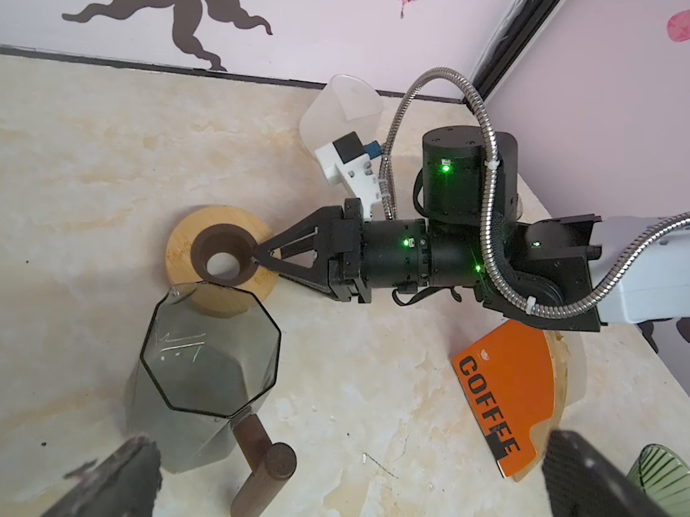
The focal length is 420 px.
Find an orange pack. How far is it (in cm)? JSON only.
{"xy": [512, 377], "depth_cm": 39.5}
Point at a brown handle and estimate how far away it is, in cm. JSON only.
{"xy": [273, 458], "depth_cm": 23.5}
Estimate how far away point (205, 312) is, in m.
0.274
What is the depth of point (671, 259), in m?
0.257
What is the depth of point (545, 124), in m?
0.820
